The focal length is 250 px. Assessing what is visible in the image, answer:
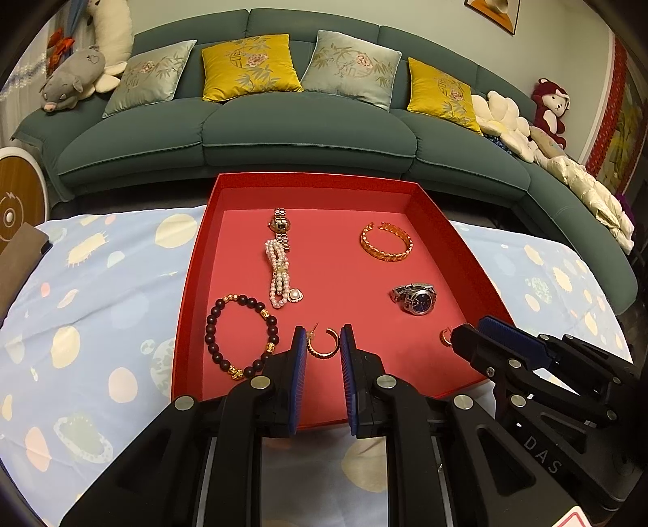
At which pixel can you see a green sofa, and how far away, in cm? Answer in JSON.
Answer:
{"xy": [308, 134], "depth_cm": 66.1}

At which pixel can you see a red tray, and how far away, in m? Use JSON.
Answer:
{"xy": [195, 260], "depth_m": 0.160}

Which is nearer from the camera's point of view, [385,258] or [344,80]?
[385,258]

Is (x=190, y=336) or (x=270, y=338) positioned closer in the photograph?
(x=190, y=336)

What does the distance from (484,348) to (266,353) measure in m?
0.138

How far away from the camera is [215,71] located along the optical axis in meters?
0.720

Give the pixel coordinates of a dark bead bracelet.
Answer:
(241,335)

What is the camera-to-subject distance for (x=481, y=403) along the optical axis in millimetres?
158

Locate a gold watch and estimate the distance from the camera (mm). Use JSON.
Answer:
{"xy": [280, 225], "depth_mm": 250}

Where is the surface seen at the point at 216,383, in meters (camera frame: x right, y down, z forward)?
(-0.073, 0.075, 0.147)

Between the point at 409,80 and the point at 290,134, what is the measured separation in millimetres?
838

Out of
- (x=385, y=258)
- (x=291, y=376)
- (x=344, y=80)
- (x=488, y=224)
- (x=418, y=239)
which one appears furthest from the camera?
(x=488, y=224)

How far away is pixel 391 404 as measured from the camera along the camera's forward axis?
6.7 centimetres

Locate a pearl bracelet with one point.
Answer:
(280,276)

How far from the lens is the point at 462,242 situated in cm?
21.9

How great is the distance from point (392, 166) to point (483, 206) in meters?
0.869

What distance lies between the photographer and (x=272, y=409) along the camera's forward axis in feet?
0.220

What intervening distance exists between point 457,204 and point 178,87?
1.532m

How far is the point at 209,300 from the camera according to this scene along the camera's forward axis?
0.623 ft

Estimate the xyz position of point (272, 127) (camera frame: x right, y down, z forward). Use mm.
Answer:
(-155, -426, 640)

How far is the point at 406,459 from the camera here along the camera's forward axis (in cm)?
4.4

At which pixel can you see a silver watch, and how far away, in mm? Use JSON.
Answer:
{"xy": [415, 298], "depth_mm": 206}

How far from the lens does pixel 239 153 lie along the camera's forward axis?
2.169 feet
